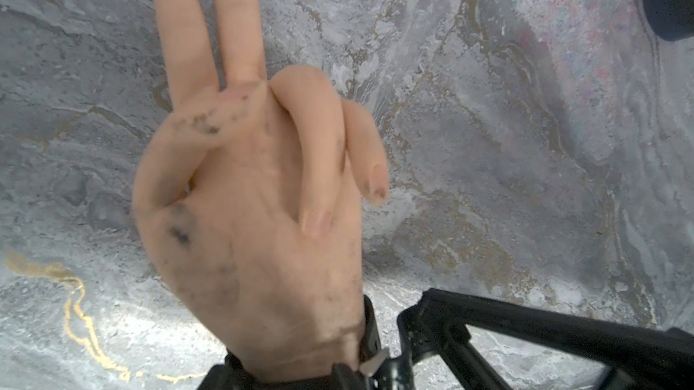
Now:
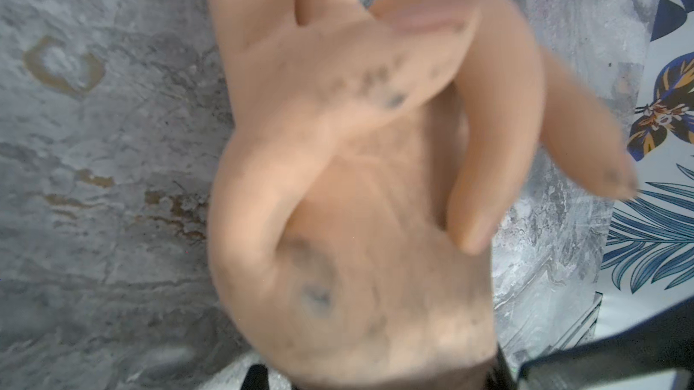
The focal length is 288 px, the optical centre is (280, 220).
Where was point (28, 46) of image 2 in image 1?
[155, 87]
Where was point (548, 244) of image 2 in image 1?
hidden
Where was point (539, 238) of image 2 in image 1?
hidden
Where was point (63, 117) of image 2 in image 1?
[162, 121]
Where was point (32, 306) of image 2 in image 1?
[121, 212]
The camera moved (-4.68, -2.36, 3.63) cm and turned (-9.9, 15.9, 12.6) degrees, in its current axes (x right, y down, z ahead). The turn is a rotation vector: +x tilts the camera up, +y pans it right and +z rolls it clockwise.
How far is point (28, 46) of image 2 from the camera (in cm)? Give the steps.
Same point in image 1: (155, 87)
Lens distortion: small, but non-square pixels can throw off triangulation
Depth by eye ≈ 6.2 cm
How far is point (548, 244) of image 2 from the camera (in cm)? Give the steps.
Same point in image 1: hidden, so can't triangulate
Depth by eye ≈ 27.9 cm
